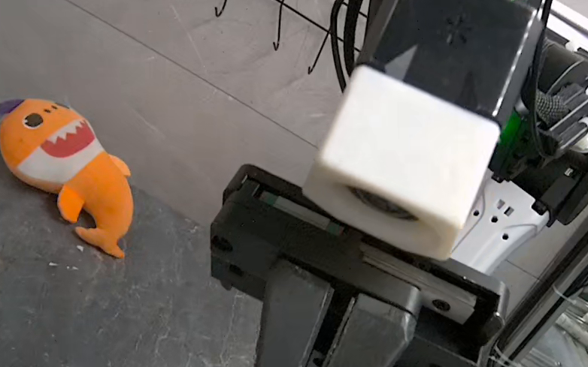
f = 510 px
the spot at (113, 103) depth (from camera) - 85 cm
far object the spot at (150, 132) vs the spot at (450, 215) - the spot at (150, 132)
the spot at (359, 321) depth - 14 cm
